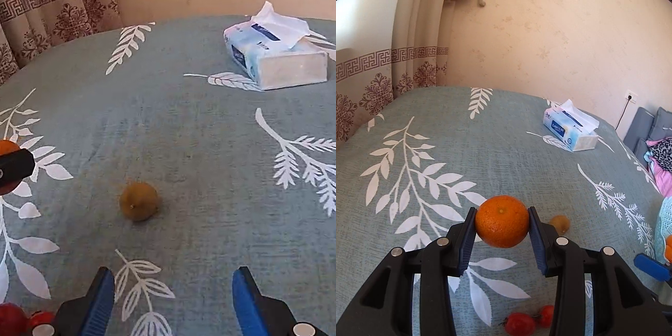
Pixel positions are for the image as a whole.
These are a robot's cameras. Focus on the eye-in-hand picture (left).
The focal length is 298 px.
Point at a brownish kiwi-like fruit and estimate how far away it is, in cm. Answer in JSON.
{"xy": [138, 201], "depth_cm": 20.5}
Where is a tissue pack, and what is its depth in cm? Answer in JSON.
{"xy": [276, 53], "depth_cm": 27.6}
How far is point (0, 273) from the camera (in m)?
0.20
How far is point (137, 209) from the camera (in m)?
0.21
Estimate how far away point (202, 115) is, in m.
0.29
